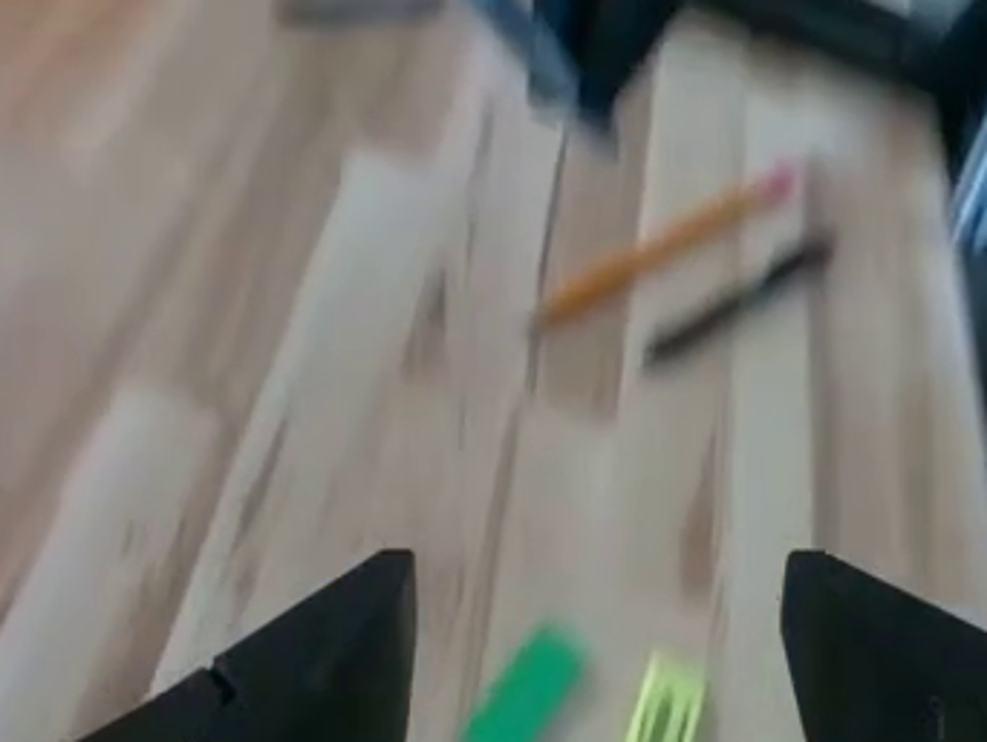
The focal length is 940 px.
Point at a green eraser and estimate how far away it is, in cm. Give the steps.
Position in the image: (526, 703)
Opposite edges: (495, 679), (555, 720)
Span in pixels = sqrt((555 - 495)**2 + (720 - 679)**2) = 73 px
Real span ~ 2.3 cm
Depth = focal length * real span / span in pixels = 940 * 2.3 / 73 = 29.6 cm
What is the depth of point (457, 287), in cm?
38.4
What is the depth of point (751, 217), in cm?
46.7
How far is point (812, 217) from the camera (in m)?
0.482
